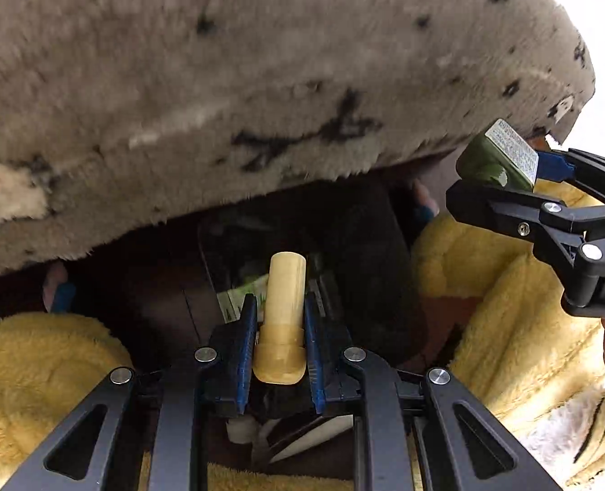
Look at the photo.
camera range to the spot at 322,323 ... 95 mm
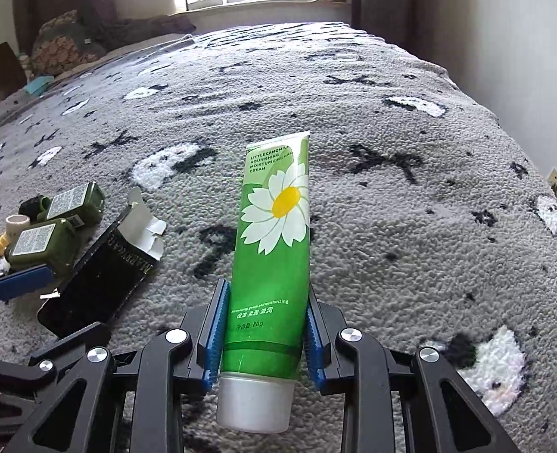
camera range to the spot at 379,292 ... 149 mm
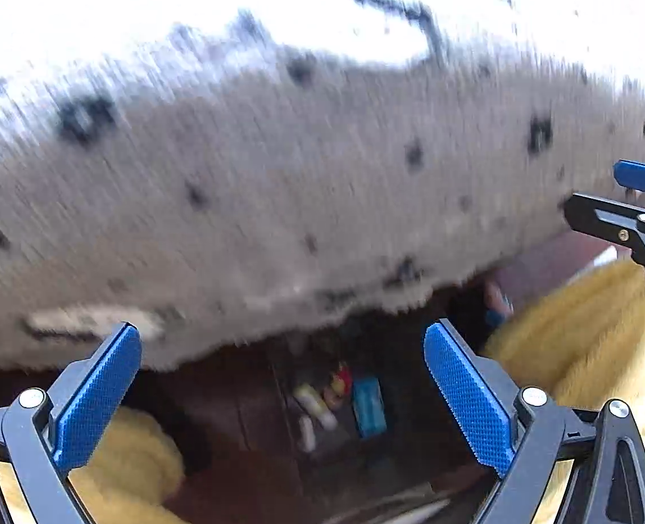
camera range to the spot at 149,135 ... 114 mm
